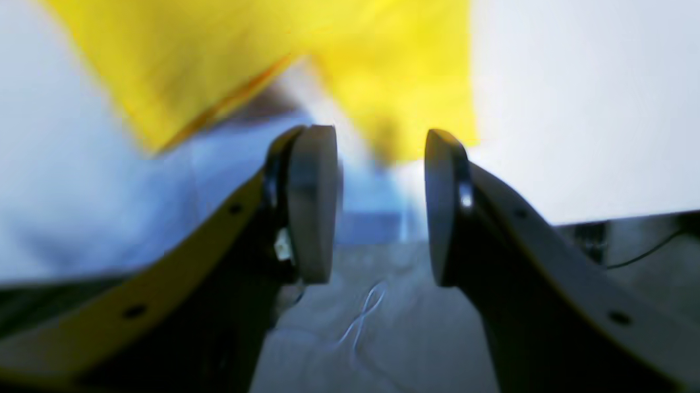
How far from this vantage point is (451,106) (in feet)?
0.55

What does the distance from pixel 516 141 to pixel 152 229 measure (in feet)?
0.59

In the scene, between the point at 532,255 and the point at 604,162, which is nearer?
the point at 532,255

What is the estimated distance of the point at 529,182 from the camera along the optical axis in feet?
0.58

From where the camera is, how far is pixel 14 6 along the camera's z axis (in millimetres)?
154

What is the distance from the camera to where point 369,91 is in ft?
0.54

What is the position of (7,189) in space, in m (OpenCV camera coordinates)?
(-0.154, -0.003, 0.173)

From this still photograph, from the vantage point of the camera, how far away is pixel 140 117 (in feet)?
0.54

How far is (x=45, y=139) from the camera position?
168 mm

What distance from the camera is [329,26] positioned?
0.520 ft

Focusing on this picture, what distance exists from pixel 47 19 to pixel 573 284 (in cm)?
20.9

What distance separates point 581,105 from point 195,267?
18.1 centimetres

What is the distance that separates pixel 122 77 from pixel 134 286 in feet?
0.43

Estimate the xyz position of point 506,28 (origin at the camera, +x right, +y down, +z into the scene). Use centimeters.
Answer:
(7.2, -7.7, 15.8)

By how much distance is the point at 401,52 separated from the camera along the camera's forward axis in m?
0.16

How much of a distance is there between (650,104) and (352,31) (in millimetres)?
151

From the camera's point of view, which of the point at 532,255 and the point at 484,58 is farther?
the point at 484,58

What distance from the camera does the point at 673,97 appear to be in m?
0.17

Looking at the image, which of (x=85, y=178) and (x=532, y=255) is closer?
(x=532, y=255)

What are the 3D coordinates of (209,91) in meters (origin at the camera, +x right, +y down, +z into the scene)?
(-0.062, -0.047, 0.164)

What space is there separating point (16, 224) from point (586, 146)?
27.6 centimetres
